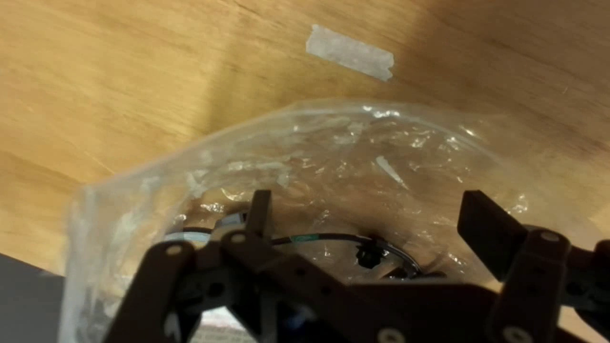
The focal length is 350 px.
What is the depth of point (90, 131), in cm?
22.2
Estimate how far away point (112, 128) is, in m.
0.217
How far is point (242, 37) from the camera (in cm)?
16.7
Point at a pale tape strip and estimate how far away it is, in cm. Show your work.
Location: (350, 52)
Endpoints: (308, 37), (391, 69)
Span in the image = sqrt((391 - 308)^2 + (69 - 37)^2) = 89 px
True span ≈ 4.1 cm
Distance = focal length * true span / span in the image = 350 * 4.1 / 89 = 16.1 cm
